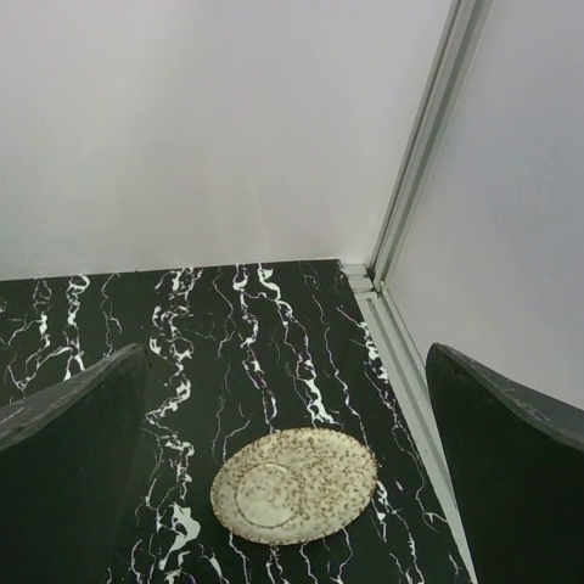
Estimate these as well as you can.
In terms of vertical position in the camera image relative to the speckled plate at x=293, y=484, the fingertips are further up.
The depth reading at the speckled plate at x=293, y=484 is 0.484 m.
